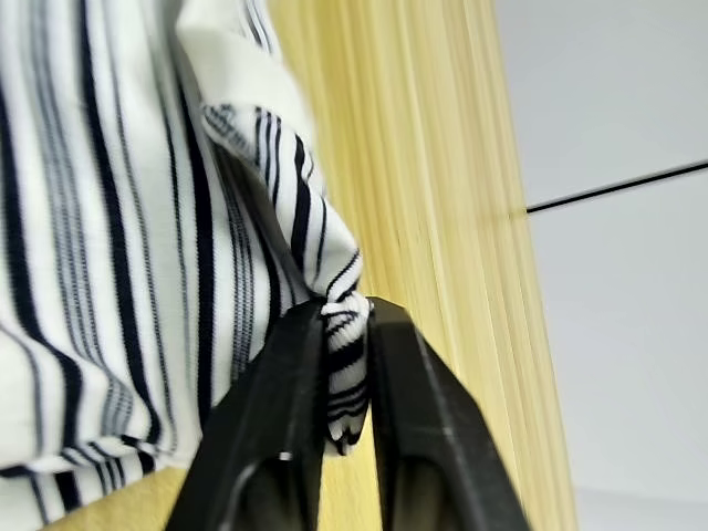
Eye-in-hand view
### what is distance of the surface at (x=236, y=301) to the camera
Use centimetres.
9.3 centimetres

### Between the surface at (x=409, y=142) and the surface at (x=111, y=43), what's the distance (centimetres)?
21.3 centimetres

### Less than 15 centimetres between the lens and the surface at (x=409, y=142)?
no

